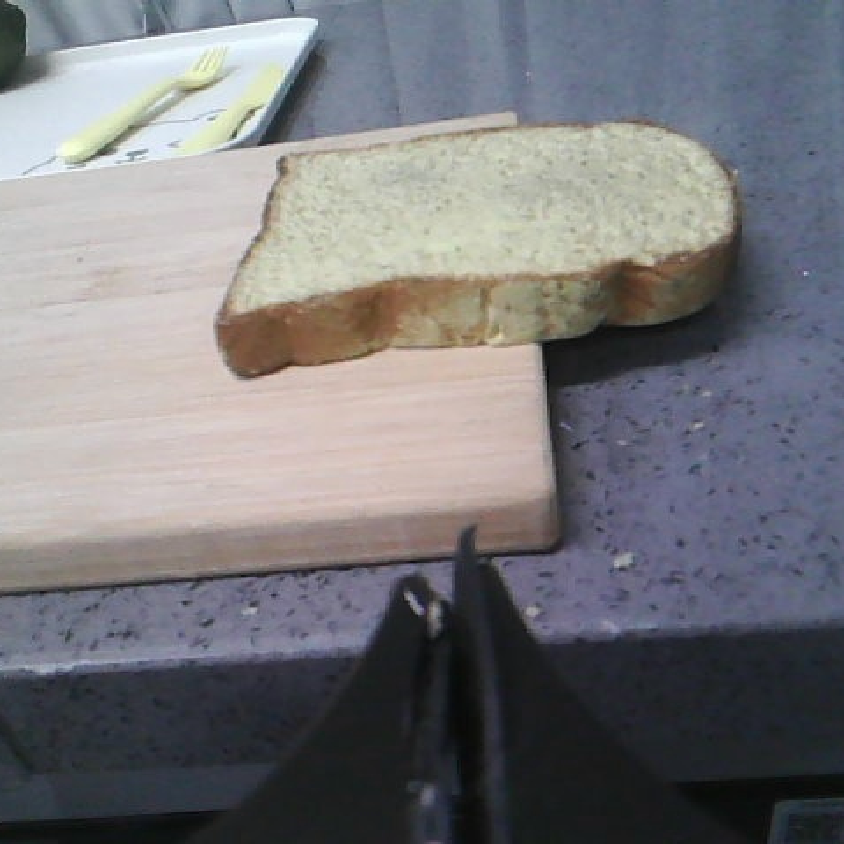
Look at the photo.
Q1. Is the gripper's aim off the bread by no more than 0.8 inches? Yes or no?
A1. No.

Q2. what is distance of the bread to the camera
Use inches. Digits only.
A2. 9.5

